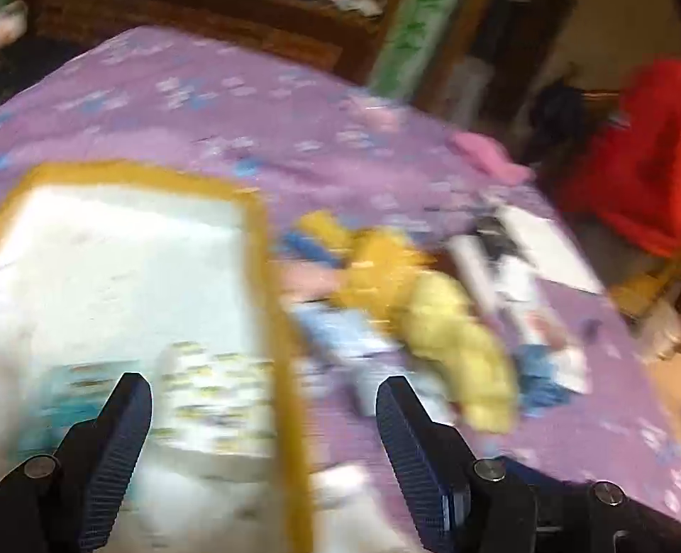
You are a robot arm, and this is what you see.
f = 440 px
Prompt: Please compute the straight-line distance between pixel (45, 432) and pixel (241, 258). Answer in mm. Leave out the unit.
Response: 199

Prompt: What depth does the camera see pixel (503, 83) at in mm? Leave out the unit.
Response: 4233

Prompt: Can you estimate how far pixel (435, 40) is from pixel (13, 364) in mm? Leave out the unit.
Response: 1579

Prompt: what is distance between pixel (503, 83) and pixel (560, 493)
Answer in mm. Leave out the unit.
Response: 4998

Prompt: How far off is pixel (45, 432) from whoever took this picture in mm? Leave out the unit.
Response: 148

Prompt: Of pixel (375, 548) and pixel (241, 258), which has the smaller depth?
Response: pixel (375, 548)

